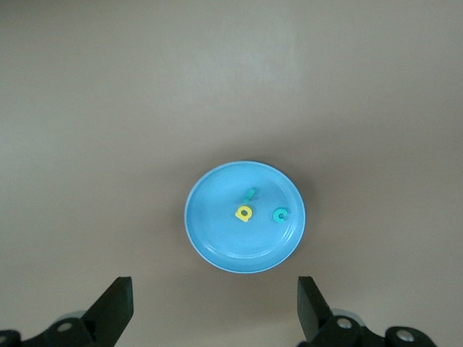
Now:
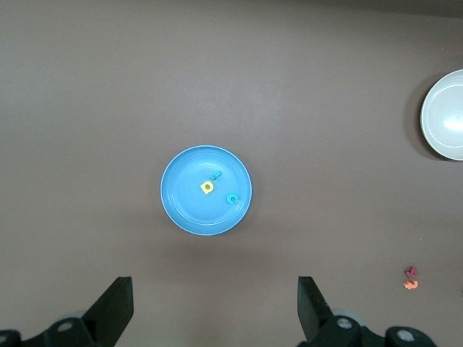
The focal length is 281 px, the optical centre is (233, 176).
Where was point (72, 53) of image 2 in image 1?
[16, 112]
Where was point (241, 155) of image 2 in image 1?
[271, 158]
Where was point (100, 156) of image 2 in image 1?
[104, 221]
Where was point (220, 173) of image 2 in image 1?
[254, 189]
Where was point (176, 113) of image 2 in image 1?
[169, 135]
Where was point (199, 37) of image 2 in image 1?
[156, 23]
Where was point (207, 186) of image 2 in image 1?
[243, 213]
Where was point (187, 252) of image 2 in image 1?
[249, 292]
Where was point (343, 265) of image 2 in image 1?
[452, 246]
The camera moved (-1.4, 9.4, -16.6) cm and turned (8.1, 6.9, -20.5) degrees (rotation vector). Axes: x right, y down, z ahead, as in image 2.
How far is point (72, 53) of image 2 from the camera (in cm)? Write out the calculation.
Same point in image 1: (16, 112)
Lens distortion: small
Without the rotation = (16, 112) rotated by (-8.1, -6.9, 20.5) degrees = (1, 66)
Disparity in x = 1 - 72 = -71 px
Pixels from centre = 1 - 233 = -232 px
Depth = (focal length * move right - pixels from centre * move ahead) / disparity = (281 * (-1.4) - (-232) * (-16.6)) / (-71) = (-393.4 - 3851.2) / (-71) = -4244.6 / (-71) = 59.8 cm
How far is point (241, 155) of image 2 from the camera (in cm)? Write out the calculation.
Same point in image 1: (271, 158)
Lens distortion: small
Without the rotation = (271, 158) rotated by (-8.1, -6.9, 20.5) degrees = (234, 205)
Disparity in y = 205 - 155 = 50 px
Pixels from centre = 205 - 176 = 29 px
Depth = (focal length * move down - pixels from centre * move ahead) / disparity = (281 * 9.4 - 29 * (-16.6)) / 50 = (2641.4 - (-481.4)) / 50 = 3122.8 / 50 = 62.5 cm
